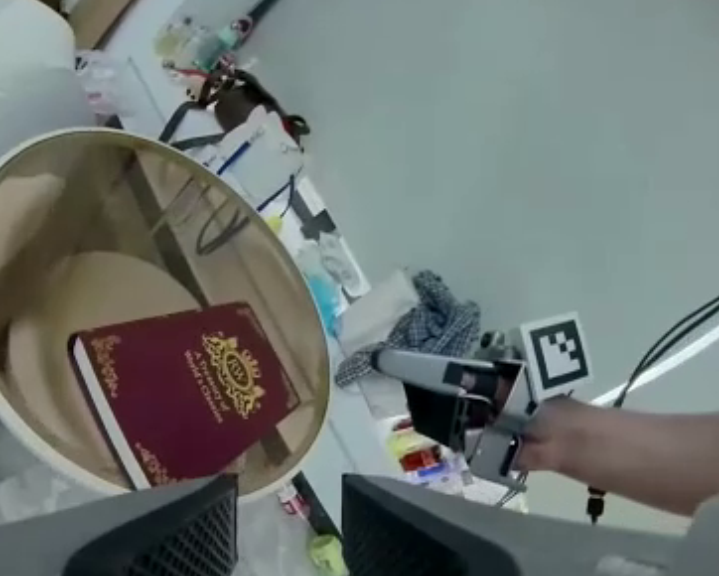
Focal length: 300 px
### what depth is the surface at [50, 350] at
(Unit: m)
Roughly 0.322 m from the viewpoint.

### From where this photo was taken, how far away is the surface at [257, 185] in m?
Close to 0.762 m.

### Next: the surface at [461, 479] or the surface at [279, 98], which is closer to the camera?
The surface at [461, 479] is nearer the lens.

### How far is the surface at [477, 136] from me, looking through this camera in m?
Depth: 0.799 m.

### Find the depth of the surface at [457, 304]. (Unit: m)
The surface at [457, 304] sits about 0.729 m away.

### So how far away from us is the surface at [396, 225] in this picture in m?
Its depth is about 0.877 m.

